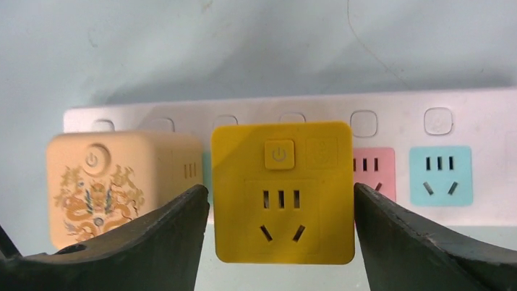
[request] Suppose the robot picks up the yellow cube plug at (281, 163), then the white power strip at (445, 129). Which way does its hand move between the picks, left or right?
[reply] right
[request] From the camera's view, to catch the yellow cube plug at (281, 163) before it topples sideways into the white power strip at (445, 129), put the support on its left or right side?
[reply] right
